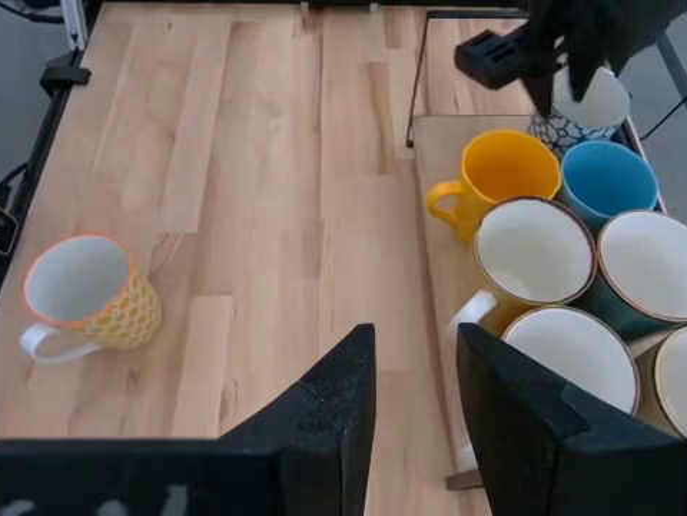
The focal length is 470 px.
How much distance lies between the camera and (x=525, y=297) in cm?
32.5

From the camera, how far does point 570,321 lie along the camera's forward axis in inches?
12.41

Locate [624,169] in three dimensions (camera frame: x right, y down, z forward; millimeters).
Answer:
(265, -83, 421)

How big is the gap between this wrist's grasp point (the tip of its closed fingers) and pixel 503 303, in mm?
248

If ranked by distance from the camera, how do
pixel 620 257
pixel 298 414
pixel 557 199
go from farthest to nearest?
pixel 557 199 → pixel 620 257 → pixel 298 414

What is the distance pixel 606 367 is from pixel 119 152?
57.7 cm

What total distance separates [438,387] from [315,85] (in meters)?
0.436

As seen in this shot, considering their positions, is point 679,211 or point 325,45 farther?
point 679,211

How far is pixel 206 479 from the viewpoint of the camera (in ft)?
0.122

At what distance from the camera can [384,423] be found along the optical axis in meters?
0.440

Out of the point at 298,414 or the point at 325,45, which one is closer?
the point at 298,414

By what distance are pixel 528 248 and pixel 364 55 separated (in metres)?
0.453

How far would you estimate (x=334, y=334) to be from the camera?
482mm

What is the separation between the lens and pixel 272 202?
56.0 cm

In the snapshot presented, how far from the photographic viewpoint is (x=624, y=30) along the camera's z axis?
0.306m

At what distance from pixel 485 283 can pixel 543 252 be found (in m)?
0.052

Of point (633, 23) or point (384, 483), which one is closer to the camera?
point (633, 23)

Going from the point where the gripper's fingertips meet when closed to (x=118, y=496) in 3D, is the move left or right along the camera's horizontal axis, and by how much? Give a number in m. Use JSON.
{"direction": "left", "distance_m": 0.036}

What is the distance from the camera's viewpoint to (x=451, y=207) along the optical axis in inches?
17.27

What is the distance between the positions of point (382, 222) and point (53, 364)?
36.5 cm

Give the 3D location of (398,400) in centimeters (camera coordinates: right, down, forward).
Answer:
(5.4, 13.8, 45.0)

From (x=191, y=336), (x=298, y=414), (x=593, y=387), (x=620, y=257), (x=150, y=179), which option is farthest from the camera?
(x=150, y=179)

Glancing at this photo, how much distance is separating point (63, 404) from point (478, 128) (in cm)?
52.5

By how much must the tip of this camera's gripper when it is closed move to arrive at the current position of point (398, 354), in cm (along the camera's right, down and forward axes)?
(3.8, 7.9, 36.3)

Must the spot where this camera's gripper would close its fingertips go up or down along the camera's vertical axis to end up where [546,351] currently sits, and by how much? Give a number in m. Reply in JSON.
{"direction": "down", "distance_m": 0.044}

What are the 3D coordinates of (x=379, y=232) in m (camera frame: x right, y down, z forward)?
(0.043, -0.029, 0.538)

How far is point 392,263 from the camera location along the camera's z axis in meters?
0.520
